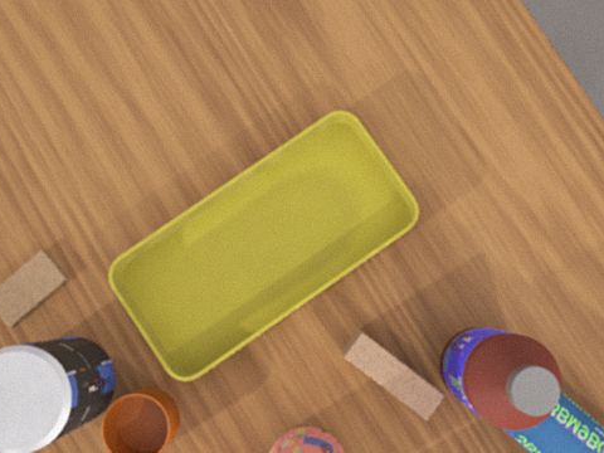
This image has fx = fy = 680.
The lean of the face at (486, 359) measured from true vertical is 32 degrees.
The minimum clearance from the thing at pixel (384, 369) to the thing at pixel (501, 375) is 0.9 centimeters.
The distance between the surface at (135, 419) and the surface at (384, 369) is 21.4 centimeters.
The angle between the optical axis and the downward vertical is 6 degrees.
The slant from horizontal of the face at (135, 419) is 0 degrees.
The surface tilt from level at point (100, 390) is 90 degrees.
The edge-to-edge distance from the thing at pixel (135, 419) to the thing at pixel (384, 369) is 14.5 centimeters.
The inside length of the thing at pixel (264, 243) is 23.9 centimeters.
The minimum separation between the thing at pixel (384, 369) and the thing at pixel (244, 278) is 4.4 centimeters.
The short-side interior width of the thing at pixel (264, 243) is 11.2 centimeters.
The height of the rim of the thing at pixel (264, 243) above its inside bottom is 2.8 centimeters.
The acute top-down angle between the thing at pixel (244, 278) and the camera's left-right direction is 35 degrees.
